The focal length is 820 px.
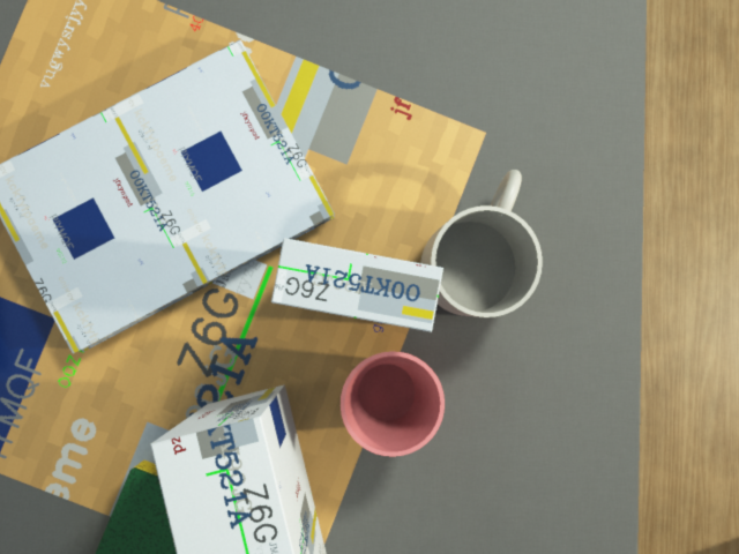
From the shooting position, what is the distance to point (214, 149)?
63.1 centimetres

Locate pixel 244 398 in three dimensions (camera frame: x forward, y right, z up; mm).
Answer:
(611, -93, -90)

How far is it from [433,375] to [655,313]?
2.708ft

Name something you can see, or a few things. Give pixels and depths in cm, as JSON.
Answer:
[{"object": "box", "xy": [357, 285], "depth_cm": 47.1}, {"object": "cup", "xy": [392, 404], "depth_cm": 64.9}, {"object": "book", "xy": [156, 197], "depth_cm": 62.8}, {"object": "mug", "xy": [486, 256], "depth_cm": 65.6}]

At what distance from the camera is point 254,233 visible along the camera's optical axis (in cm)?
62.9

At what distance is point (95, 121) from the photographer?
62.9 cm

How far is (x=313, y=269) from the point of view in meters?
0.47

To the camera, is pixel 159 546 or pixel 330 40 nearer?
pixel 159 546

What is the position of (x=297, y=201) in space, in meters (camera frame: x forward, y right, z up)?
(0.631, -0.055, 0.058)

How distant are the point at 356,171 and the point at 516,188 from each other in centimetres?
13.6

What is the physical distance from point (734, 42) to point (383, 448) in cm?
105.7

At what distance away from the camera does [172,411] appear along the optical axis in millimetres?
647

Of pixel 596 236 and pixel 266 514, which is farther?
pixel 596 236

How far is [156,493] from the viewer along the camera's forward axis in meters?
0.61

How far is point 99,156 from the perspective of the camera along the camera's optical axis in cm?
62.8

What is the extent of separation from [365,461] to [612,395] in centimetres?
20.4

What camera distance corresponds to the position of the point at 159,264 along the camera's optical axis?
2.054ft
